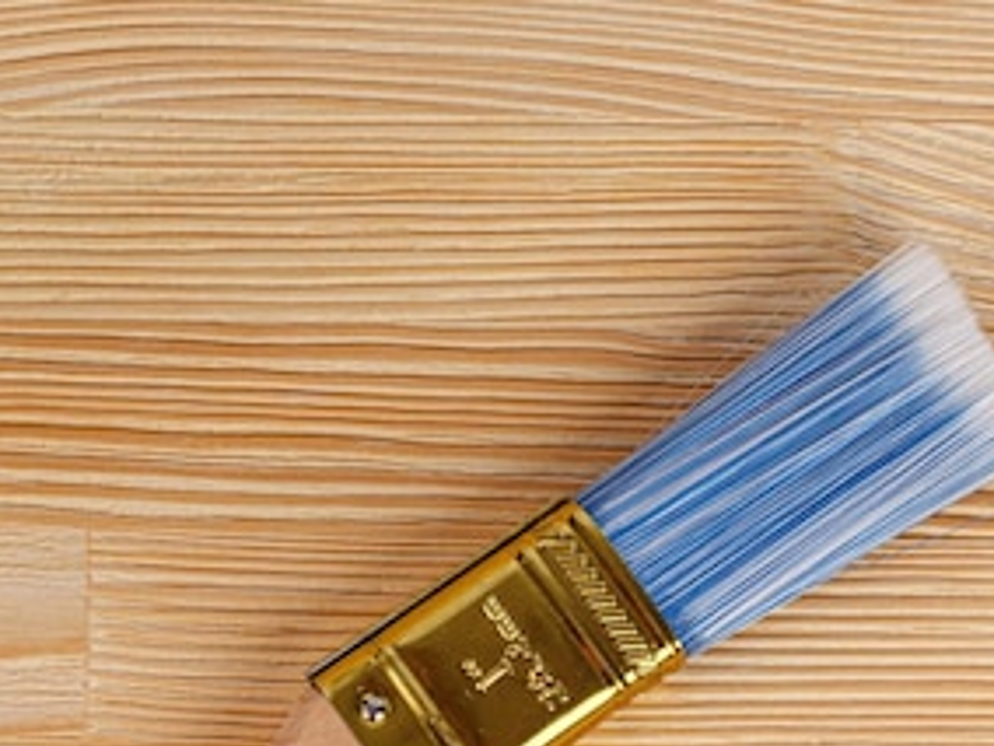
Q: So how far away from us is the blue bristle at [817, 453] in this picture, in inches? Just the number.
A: 19.0
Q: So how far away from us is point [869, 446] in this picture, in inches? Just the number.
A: 19.0
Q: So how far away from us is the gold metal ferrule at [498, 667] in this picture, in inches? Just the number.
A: 18.9
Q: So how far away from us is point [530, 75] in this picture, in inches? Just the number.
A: 20.0
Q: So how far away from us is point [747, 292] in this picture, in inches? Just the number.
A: 20.0
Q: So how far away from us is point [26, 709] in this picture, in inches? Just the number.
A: 19.7
